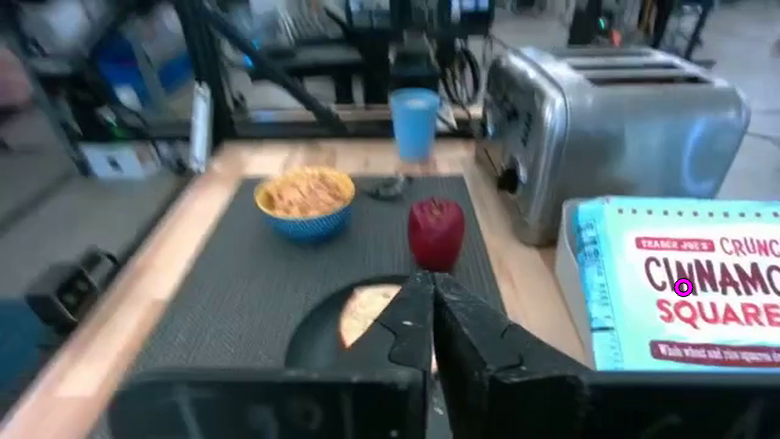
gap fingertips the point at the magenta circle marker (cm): 25
